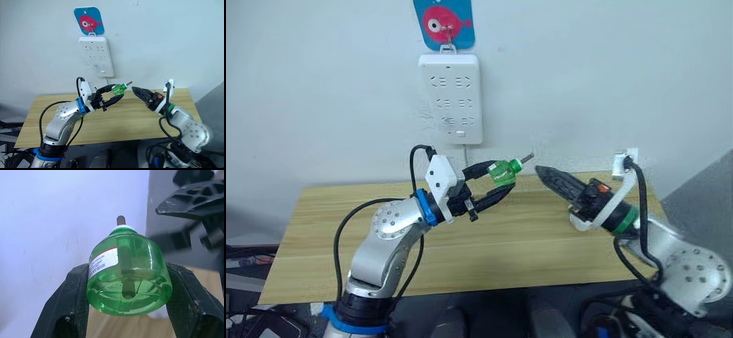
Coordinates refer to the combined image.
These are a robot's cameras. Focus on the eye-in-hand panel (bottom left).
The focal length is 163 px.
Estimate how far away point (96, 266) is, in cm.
7.7
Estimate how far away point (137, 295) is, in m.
0.079
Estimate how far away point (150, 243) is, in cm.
8.5
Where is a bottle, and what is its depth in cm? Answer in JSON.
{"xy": [125, 276], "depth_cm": 7.1}
